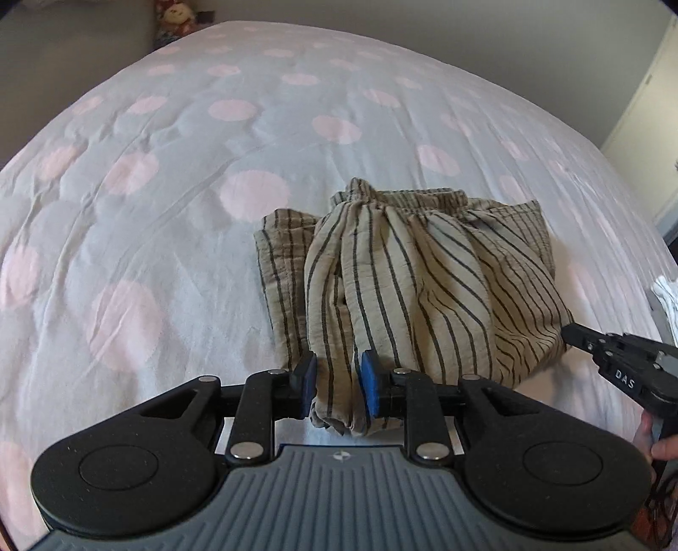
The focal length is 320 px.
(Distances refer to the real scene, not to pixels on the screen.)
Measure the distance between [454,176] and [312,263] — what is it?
0.300 m

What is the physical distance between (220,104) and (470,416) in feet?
1.547

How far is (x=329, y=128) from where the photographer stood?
15.31 inches

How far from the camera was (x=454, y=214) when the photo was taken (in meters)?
0.287

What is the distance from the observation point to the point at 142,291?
208mm

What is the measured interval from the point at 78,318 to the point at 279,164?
254mm

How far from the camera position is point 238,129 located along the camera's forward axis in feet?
1.146

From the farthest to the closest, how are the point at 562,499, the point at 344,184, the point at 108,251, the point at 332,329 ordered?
the point at 344,184, the point at 108,251, the point at 332,329, the point at 562,499

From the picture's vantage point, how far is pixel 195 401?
0.078 metres

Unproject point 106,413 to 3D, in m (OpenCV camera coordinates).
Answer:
(-0.156, 0.086, 0.153)

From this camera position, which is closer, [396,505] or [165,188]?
[396,505]

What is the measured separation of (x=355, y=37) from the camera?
2.647ft

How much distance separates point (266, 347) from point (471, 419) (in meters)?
0.163

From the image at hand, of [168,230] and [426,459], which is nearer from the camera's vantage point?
[426,459]

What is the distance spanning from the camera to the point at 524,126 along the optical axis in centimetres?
67.7

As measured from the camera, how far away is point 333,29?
1.364 m

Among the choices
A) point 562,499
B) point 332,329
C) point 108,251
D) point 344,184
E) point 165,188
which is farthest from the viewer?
point 344,184

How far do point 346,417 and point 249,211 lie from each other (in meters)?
0.203

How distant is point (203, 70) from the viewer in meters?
0.453

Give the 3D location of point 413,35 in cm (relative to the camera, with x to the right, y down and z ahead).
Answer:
(41.2, -142.3, 135.7)

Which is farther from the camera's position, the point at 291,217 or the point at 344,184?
the point at 344,184

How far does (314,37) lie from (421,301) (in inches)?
35.79

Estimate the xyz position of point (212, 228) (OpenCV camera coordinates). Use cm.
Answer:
(-11.3, -4.9, 25.7)
